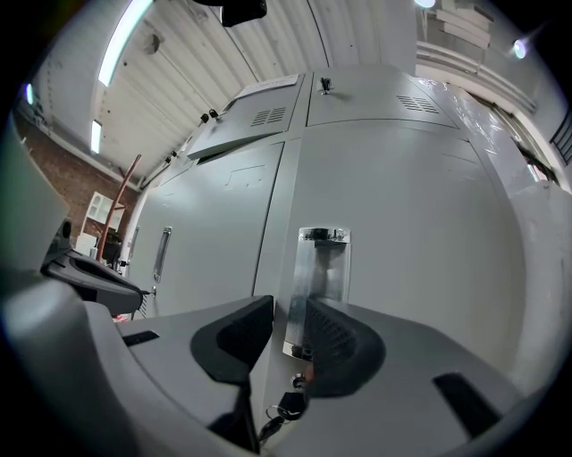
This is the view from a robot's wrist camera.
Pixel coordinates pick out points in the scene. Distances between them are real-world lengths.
### What distance separates the point at (x=354, y=143) from the point at (x=344, y=130)? Round it.
Roughly 3 centimetres.

### What distance separates the point at (x=335, y=195) from the point at (x=360, y=132)? Round it.
Roughly 11 centimetres.

### What distance separates the point at (x=295, y=270) from the point at (x=358, y=191)? Round it.
Roughly 10 centimetres.

### Who's farther from the camera here, the point at (x=354, y=143) or the point at (x=358, y=191)?
The point at (x=354, y=143).

